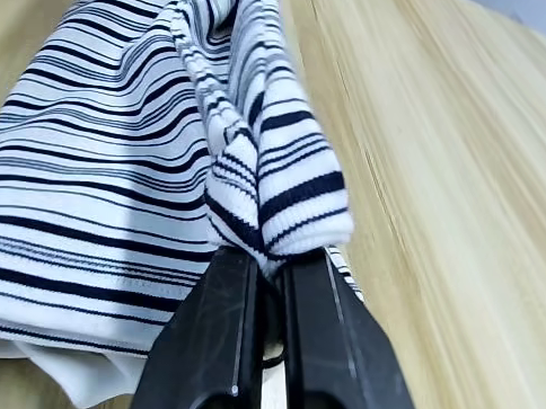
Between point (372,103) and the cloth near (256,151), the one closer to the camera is the cloth near (256,151).
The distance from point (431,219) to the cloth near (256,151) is 6.8 inches.
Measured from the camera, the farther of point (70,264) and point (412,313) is point (412,313).
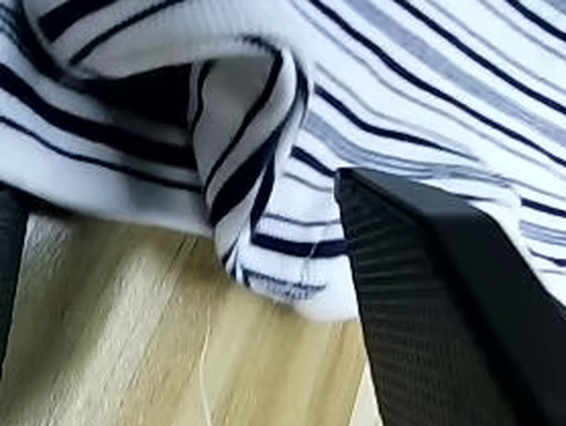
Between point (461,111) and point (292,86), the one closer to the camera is point (292,86).
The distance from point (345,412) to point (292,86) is 3.4 inches.
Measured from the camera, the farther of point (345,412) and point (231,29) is point (345,412).
